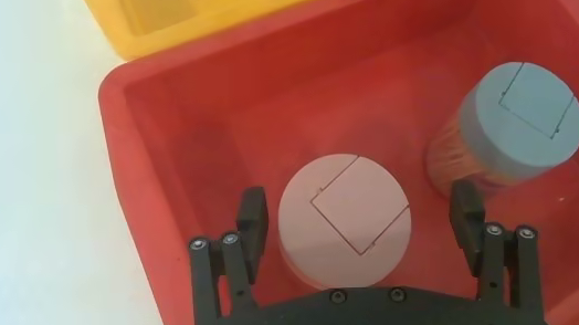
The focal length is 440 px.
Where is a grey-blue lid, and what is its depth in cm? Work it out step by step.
Position in the image: (522, 121)
Opposite edges: (481, 163), (563, 82)
Apparent size = sqrt((563 - 481)^2 + (163 - 82)^2) = 115 px
Actual size: about 5.1 cm
Distance = focal length * actual size / apparent size = 440 * 5.1 / 115 = 19.5 cm
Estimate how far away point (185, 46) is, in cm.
19.4
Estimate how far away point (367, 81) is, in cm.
27.4
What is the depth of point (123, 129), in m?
0.17
